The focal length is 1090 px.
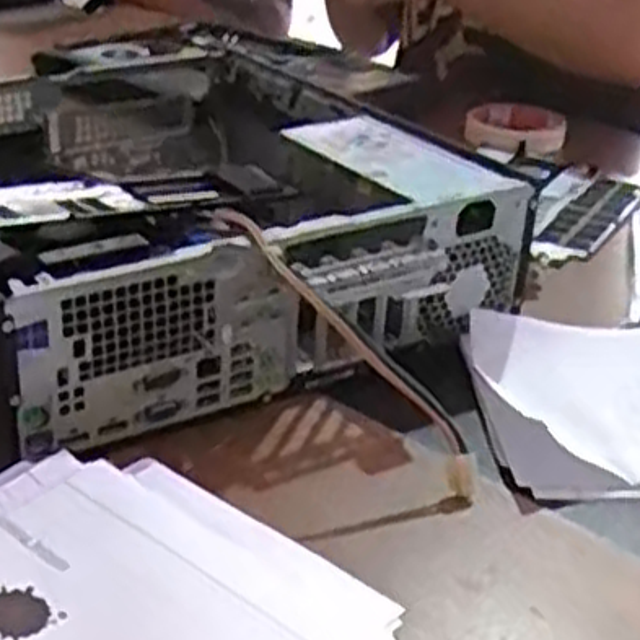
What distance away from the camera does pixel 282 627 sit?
40.9 centimetres

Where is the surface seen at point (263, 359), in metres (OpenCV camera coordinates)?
(-0.031, 0.021, 0.590)

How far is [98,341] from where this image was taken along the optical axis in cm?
52.1

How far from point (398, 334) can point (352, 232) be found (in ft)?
0.256

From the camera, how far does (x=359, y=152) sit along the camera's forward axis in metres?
0.694

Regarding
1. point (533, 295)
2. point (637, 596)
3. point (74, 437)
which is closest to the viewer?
point (637, 596)

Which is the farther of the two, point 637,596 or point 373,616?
point 637,596

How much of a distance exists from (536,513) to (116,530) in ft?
0.677

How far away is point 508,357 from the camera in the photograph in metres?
0.640

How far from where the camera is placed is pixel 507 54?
50.19 inches

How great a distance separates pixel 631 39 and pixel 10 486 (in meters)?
0.769

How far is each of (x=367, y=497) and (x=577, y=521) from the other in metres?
0.100

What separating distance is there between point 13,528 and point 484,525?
219 mm

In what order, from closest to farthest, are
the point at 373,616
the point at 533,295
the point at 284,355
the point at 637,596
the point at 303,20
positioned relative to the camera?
the point at 373,616, the point at 637,596, the point at 284,355, the point at 533,295, the point at 303,20

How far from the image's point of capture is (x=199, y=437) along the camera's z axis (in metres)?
0.570

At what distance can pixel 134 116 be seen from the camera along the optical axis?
888 millimetres

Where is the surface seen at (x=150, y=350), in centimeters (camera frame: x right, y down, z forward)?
(-8.5, 1.6, 54.2)

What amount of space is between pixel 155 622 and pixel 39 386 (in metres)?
0.153

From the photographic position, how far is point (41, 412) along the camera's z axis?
0.521m

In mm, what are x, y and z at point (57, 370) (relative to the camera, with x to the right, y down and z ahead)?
(-125, 24, 512)

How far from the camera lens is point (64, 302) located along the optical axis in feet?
1.650

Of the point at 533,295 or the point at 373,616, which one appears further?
the point at 533,295

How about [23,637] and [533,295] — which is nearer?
[23,637]
